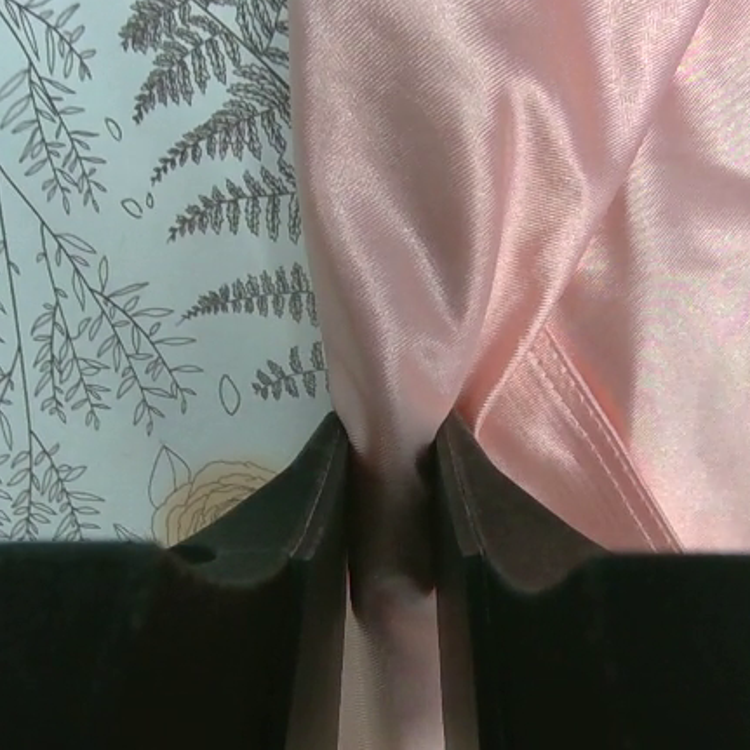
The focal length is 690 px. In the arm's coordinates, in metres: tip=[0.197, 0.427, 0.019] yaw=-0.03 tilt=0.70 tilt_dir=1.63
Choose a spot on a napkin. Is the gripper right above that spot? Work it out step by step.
Napkin: pixel (575, 176)
Spot straight below the gripper: (394, 428)
Gap right in the picture ~ 0.035 m
Gap up in the picture ~ 0.053 m
Picture right, in the arm's axes = (cos(yaw), sin(yaw)) = (cos(-0.03), sin(-0.03)) = (1.000, -0.030)
Picture up, in the arm's axes = (-sin(yaw), cos(yaw)) = (0.030, 1.000)
Move = gap right * picture right + gap up * picture up = 0.035 * (1.000, -0.030) + 0.053 * (0.030, 1.000) = (0.037, 0.052) m
Goal = tip + move = (0.197, 0.427) + (0.037, 0.052) = (0.234, 0.479) m
Length of the move = sqrt(0.037**2 + 0.052**2) = 0.064 m
Lined up (within 0.02 m)? 0.064 >= 0.02, so no
